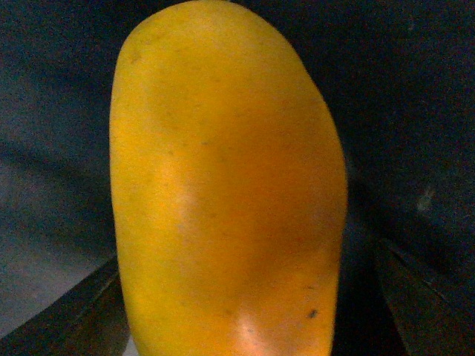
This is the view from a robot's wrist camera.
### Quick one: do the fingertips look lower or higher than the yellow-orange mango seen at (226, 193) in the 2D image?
lower

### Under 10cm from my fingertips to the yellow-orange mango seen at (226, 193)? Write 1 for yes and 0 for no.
1

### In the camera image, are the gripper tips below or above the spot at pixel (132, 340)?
above

